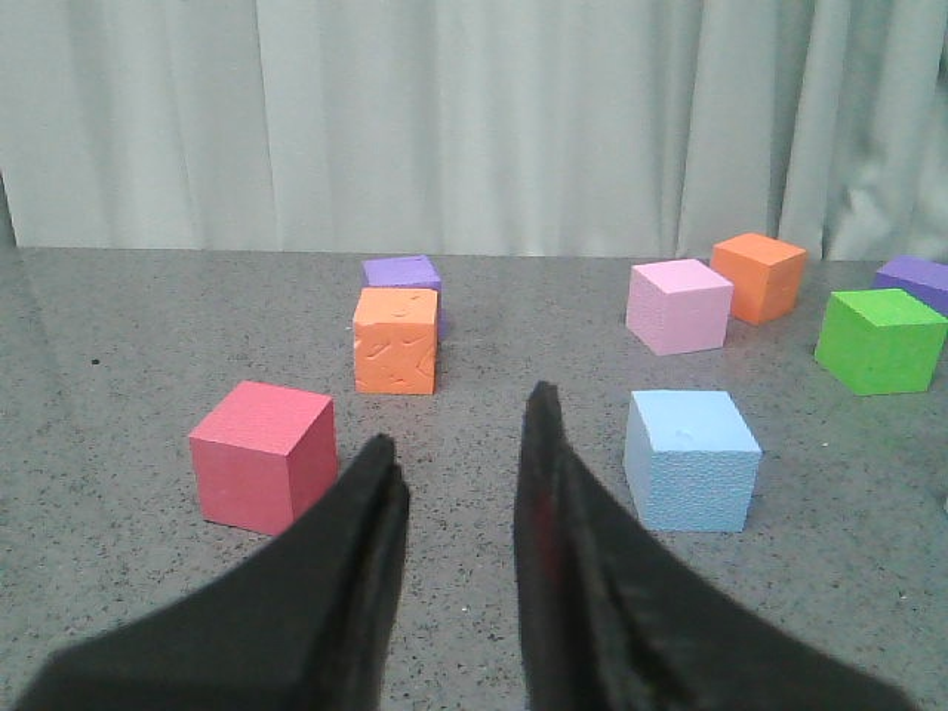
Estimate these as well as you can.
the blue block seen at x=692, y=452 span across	8.4 cm
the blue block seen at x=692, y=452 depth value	40.4 cm
